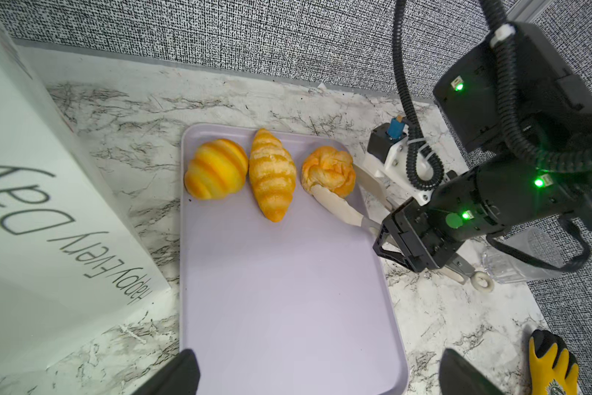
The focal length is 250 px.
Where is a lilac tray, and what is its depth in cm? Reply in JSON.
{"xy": [277, 301], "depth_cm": 30.8}
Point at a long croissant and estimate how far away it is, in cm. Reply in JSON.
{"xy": [272, 174], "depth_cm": 33.0}
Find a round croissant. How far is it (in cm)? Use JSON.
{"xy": [216, 169], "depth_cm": 30.0}
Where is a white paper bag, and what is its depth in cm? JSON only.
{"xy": [28, 187], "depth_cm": 8.6}
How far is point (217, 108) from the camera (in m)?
0.393
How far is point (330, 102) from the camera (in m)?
0.500
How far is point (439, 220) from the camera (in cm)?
24.2
